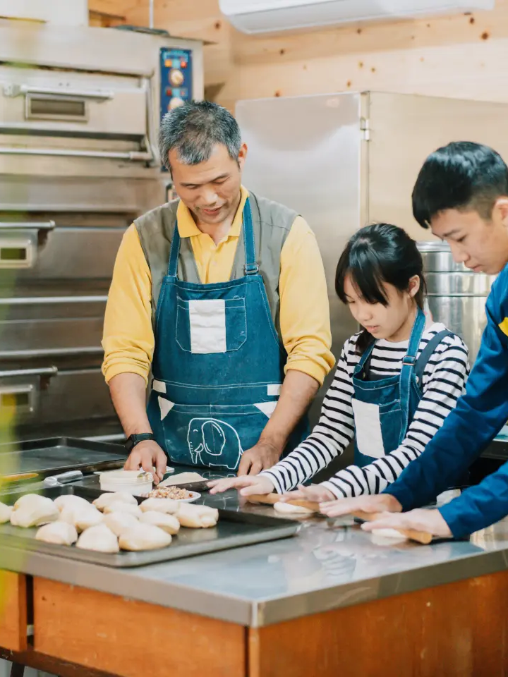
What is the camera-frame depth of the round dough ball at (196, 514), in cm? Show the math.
Opposite edges: (174, 513), (218, 520)
Real span across the view ≈ 7.2 cm
Span in the image = sqrt((218 - 174)^2 + (520 - 513)^2) = 45 px
Focal length ≈ 1070 px
Distance from the camera = focal length * real span / span in the image = 1070 * 7.2 / 45 = 171.2 cm
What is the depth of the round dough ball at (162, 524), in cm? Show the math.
Opposite edges: (142, 512), (179, 529)
Real span across the view ≈ 6.4 cm
Span in the image = sqrt((179 - 142)^2 + (529 - 512)^2) = 41 px
Distance from the camera = focal length * real span / span in the image = 1070 * 6.4 / 41 = 167.0 cm
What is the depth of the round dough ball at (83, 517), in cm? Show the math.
Opposite edges: (58, 517), (103, 517)
Real span across the view ≈ 6.9 cm
Span in the image = 103 - 58 = 45 px
Distance from the camera = focal length * real span / span in the image = 1070 * 6.9 / 45 = 164.1 cm
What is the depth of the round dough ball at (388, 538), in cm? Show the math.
Opposite edges: (370, 537), (405, 537)
Real span across the view ≈ 5.5 cm
Span in the image = 405 - 370 = 35 px
Distance from the camera = focal length * real span / span in the image = 1070 * 5.5 / 35 = 168.1 cm
